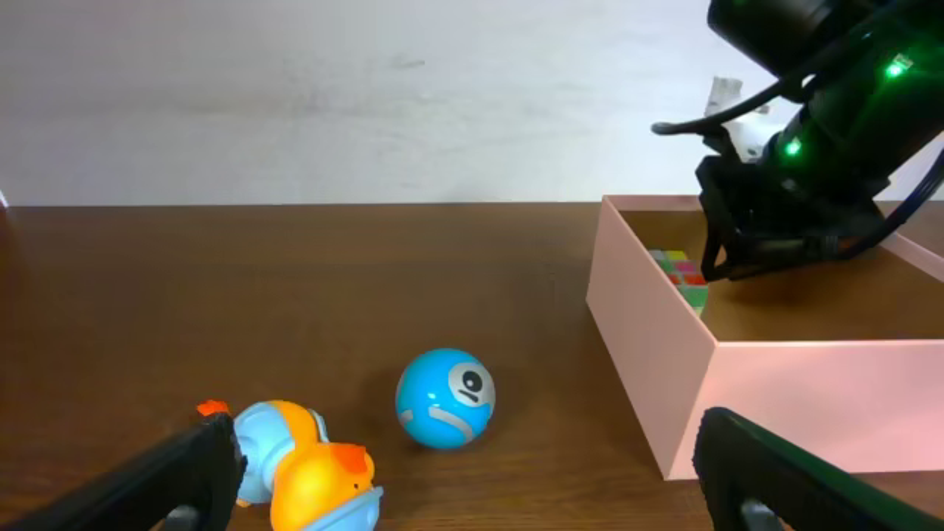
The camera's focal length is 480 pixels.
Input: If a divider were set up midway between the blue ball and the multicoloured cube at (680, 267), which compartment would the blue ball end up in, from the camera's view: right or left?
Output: left
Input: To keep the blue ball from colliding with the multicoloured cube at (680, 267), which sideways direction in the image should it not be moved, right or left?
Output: right
